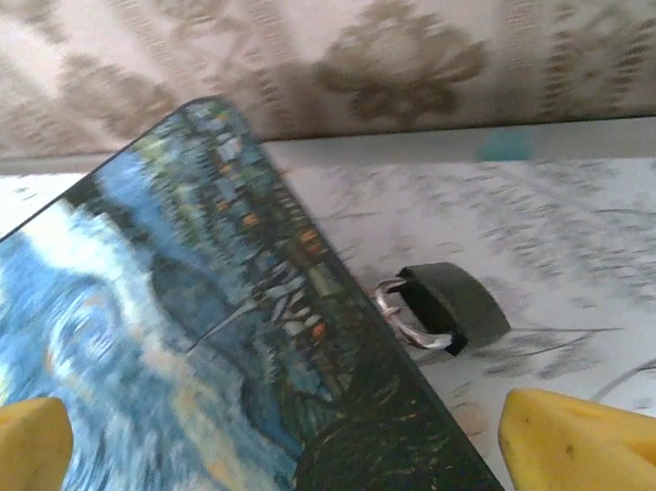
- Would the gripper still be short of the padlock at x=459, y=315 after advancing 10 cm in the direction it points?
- no
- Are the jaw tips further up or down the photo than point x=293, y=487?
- In the photo, the jaw tips appear further up.
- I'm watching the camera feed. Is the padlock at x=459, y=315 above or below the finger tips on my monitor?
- The padlock at x=459, y=315 appears above the finger tips in the 2D image.
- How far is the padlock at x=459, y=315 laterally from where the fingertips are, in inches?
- 2.2 in right, roughly.
